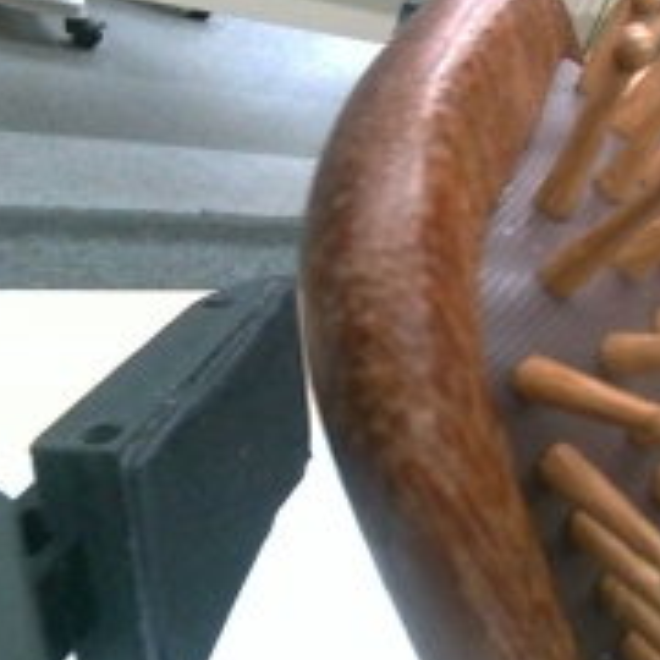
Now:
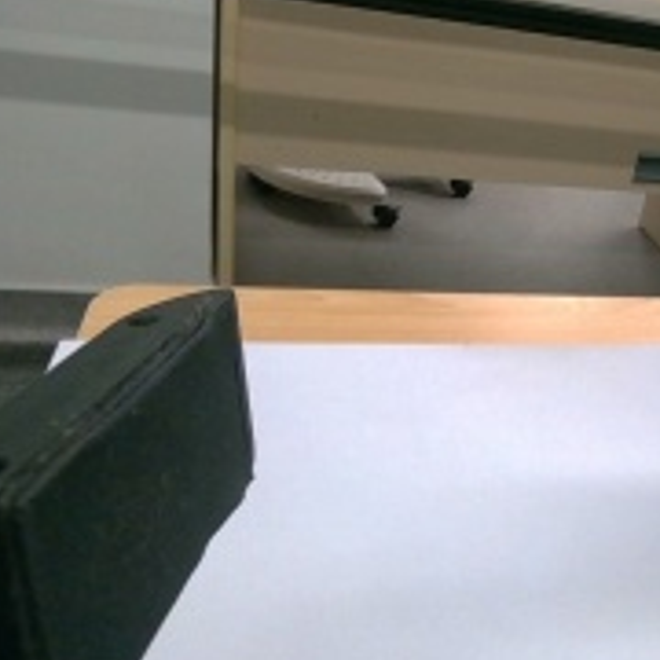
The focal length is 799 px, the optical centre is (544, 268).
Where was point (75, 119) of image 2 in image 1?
out of view
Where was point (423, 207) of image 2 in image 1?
[141, 26]
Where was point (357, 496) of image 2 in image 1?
out of view
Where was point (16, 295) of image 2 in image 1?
out of view
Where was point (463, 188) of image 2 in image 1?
[199, 12]
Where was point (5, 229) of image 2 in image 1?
out of view
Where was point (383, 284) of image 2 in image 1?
[62, 126]
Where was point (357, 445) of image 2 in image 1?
out of view
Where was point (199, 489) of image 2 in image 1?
on the gripper
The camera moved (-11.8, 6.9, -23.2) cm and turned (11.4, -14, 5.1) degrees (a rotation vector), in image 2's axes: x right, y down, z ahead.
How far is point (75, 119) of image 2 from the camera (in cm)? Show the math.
In image 1: out of view, so can't triangulate
Depth ≈ 126.0 cm
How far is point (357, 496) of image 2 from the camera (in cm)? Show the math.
In image 1: out of view, so can't triangulate
Depth ≈ 33.0 cm
